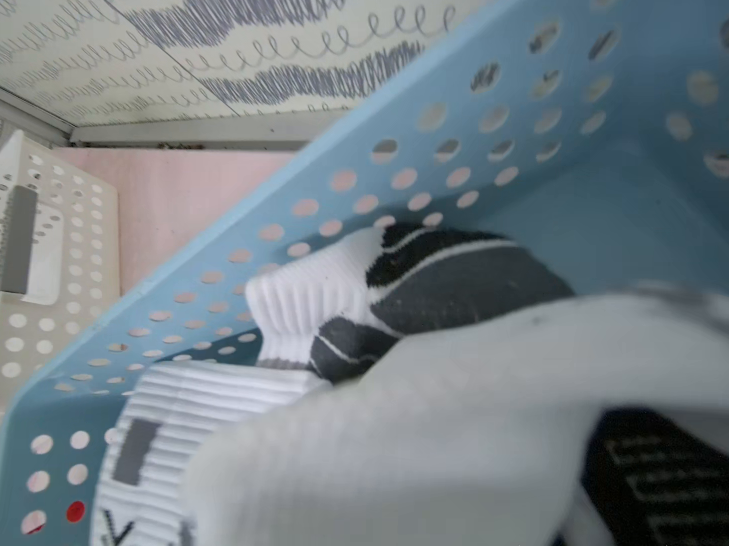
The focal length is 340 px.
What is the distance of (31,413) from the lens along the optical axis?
142mm

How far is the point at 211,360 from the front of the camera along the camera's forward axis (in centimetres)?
17.0

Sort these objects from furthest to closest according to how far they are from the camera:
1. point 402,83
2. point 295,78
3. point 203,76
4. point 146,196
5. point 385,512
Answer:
point 146,196
point 203,76
point 295,78
point 402,83
point 385,512

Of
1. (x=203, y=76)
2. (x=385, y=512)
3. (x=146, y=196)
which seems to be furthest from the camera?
(x=146, y=196)

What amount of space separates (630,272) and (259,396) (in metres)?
0.14

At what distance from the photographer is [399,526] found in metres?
0.06

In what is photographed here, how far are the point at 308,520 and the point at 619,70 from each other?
0.14 m

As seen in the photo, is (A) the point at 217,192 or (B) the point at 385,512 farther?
(A) the point at 217,192

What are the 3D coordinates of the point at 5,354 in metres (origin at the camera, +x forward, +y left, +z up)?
(0.172, 0.205, -0.044)

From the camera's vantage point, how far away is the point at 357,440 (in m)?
0.07

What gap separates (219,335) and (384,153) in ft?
0.36

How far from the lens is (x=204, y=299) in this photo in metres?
0.13

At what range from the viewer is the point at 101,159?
33.8 cm

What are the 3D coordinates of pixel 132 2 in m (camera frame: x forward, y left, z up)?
(0.179, 0.135, 0.147)

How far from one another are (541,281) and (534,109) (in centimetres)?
5.0

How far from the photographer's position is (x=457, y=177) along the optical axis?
12.0cm

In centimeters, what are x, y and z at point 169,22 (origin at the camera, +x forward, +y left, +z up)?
(18.7, 11.7, 14.0)

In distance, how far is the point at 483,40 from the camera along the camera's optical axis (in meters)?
0.08

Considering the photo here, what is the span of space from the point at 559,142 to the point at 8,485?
0.823ft

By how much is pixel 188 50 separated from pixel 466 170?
0.20 metres

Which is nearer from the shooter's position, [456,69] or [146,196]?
[456,69]

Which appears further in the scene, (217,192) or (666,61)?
(217,192)

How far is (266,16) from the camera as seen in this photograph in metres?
0.17
